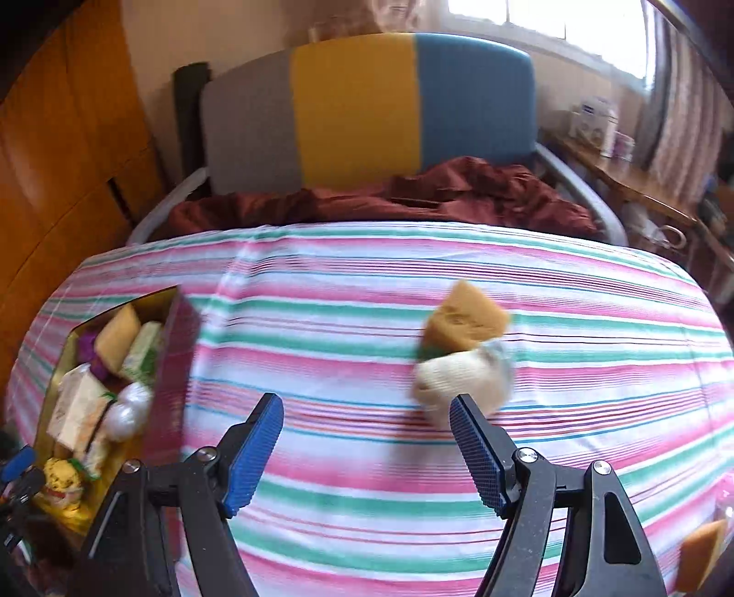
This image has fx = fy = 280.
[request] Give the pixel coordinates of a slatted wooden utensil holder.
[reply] Not found.
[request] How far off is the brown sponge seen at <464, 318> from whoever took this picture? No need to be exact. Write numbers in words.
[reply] Twenty-three centimetres.
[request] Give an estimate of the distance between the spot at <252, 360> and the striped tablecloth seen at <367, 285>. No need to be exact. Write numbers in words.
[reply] Fourteen centimetres.
